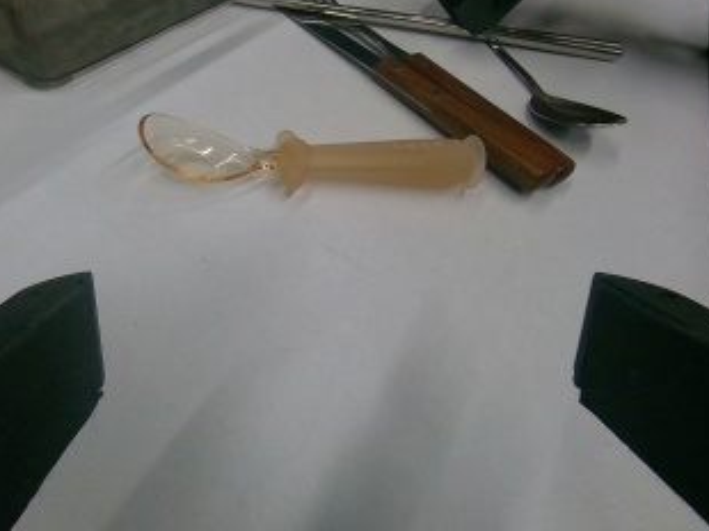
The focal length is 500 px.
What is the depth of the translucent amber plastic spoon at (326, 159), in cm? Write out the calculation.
Physical size ≈ 12.8 cm
Edge pixels: (145, 147), (483, 170)
Size in the image = √((483 - 145)² + (170 - 147)²) = 339 px
Distance = focal length · physical size / size in the image = 500 · 12.8 / 339 = 18.9 cm
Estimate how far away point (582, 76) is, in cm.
28.6
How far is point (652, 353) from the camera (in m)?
0.07
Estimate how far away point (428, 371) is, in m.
0.14
